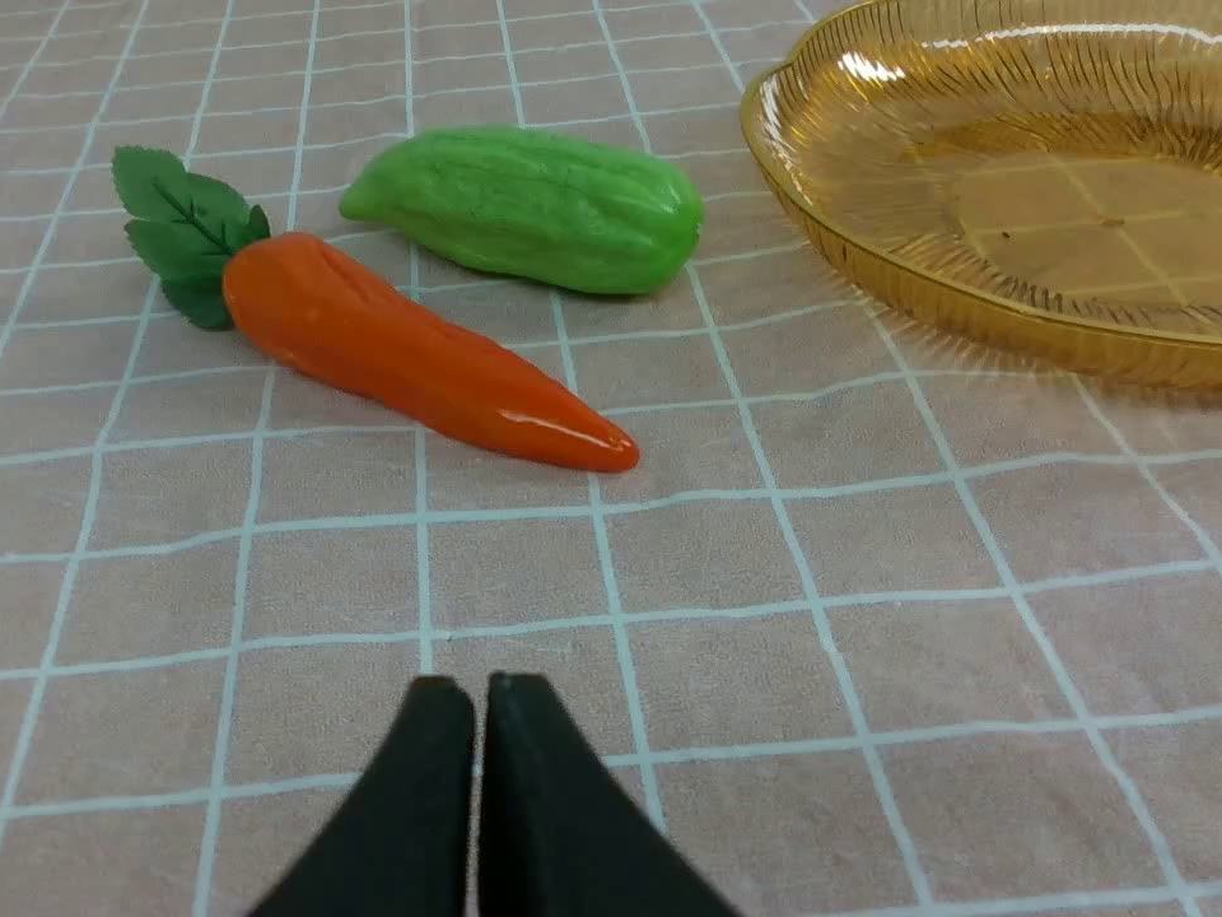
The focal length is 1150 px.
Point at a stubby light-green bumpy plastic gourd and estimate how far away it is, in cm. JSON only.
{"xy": [550, 208], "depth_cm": 35.8}
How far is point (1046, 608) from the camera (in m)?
0.273
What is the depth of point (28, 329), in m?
0.399
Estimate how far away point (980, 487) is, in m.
0.302
